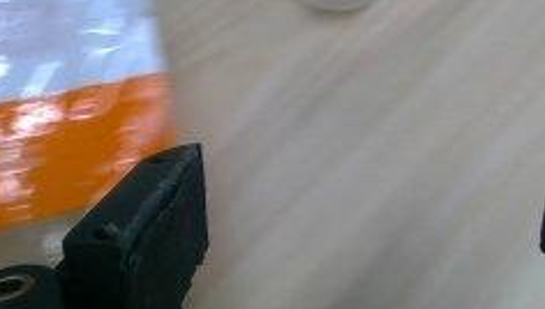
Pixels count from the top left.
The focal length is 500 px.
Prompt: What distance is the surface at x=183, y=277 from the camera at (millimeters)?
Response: Estimated at 86 mm.

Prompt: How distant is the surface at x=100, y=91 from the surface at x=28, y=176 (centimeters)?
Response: About 3.0 cm, straight-line.

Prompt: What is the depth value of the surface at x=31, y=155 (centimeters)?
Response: Close to 14.7 cm.

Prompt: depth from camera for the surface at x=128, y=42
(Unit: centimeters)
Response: Maybe 15.6 cm.

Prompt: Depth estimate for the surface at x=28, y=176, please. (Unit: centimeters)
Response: Its depth is about 14.5 cm.

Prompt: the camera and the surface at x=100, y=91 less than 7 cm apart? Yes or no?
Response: no

